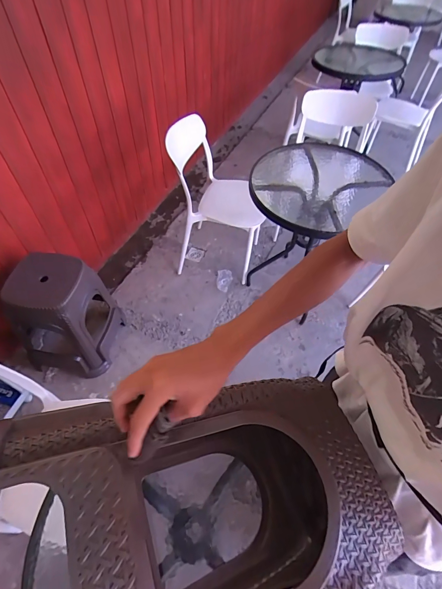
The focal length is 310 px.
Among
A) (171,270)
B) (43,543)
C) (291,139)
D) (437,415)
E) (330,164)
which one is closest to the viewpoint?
(437,415)

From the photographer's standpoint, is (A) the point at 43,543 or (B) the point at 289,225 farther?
(B) the point at 289,225

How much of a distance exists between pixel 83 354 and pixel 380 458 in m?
1.254

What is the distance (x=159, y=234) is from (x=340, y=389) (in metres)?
1.830

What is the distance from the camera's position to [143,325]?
1.696 metres

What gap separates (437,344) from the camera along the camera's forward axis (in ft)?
1.051

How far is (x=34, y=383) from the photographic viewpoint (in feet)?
3.190

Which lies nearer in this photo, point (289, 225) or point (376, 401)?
point (376, 401)

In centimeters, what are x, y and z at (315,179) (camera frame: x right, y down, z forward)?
(40.2, -49.3, 133.6)

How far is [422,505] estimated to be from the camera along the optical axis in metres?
0.440

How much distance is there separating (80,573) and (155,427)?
0.441ft

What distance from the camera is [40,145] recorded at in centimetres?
125.5

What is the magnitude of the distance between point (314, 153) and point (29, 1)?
1140 mm

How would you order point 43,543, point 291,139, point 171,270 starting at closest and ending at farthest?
point 43,543, point 171,270, point 291,139

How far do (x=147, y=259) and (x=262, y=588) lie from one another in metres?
1.720

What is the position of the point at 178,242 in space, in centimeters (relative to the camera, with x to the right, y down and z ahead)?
(-28.5, -34.5, 207.4)

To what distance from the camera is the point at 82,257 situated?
185.8 cm

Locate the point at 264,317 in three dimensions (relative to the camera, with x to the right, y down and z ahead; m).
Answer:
(0.055, 0.030, 0.398)

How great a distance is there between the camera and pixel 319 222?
1.172m

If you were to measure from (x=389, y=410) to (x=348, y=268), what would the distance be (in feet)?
0.699

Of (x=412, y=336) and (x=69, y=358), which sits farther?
(x=69, y=358)

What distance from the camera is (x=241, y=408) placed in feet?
1.445

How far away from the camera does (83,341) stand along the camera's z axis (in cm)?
136.0
